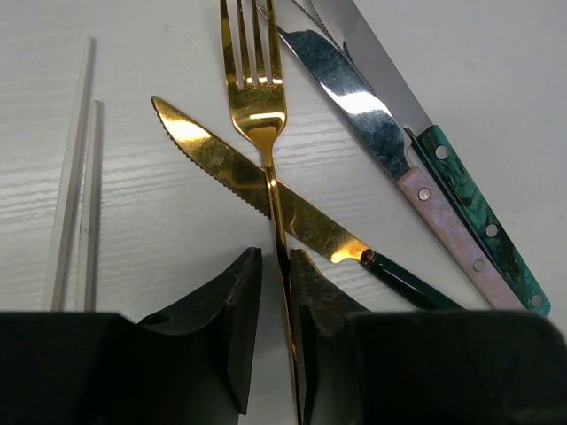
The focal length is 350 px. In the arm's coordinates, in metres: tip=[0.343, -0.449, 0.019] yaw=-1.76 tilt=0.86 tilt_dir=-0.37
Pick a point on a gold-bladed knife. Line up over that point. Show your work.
Gold-bladed knife: pixel (221, 163)
Where the gripper would land: (271, 254)
Offset right in the image ≈ -0.021 m
Offset up in the image ≈ 0.039 m
Image right, in the arm's axes = (cos(yaw), sin(yaw)) = (cos(-1.76), sin(-1.76)) = (-0.188, -0.982)
Image up, in the arm's axes = (-sin(yaw), cos(yaw)) = (0.982, -0.188)
Move = offset right × image right + offset up × image up = -0.021 × (-0.188, -0.982) + 0.039 × (0.982, -0.188) = (0.042, 0.013) m
Target = tip + move = (0.343, -0.449) + (0.042, 0.013) = (0.385, -0.436) m
Length of the move = √(0.042² + 0.013²) = 0.044 m
Lined up already (within 0.02 m)? 0.044 ≥ 0.02, so no
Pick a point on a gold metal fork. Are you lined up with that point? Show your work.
Gold metal fork: pixel (257, 106)
Where the gripper would land: (271, 254)
Offset right in the image ≈ -0.006 m
Offset up in the image ≈ 0.063 m
Image right, in the arm's axes = (cos(yaw), sin(yaw)) = (cos(-1.76), sin(-1.76)) = (-0.188, -0.982)
Image up, in the arm's axes = (-sin(yaw), cos(yaw)) = (0.982, -0.188)
Move = offset right × image right + offset up × image up = -0.006 × (-0.188, -0.982) + 0.063 × (0.982, -0.188) = (0.063, -0.006) m
Target = tip + move = (0.343, -0.449) + (0.063, -0.006) = (0.406, -0.455) m
Length of the move = √(0.063² + (-0.006)²) = 0.063 m
Lined up (within 0.02 m)? 0.063 ≥ 0.02, so no
